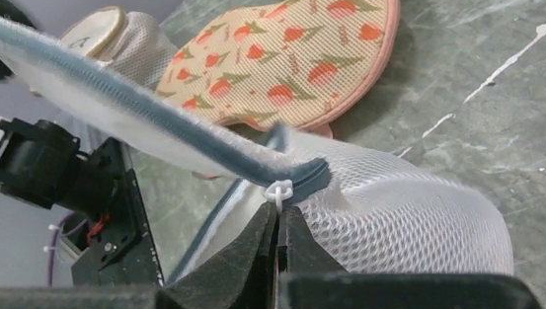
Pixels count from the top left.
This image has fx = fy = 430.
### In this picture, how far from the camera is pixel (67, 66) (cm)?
13.5 centimetres.

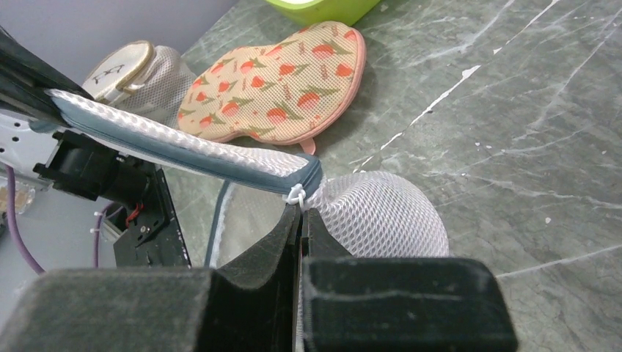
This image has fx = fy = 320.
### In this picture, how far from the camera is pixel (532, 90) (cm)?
31.6 centimetres.

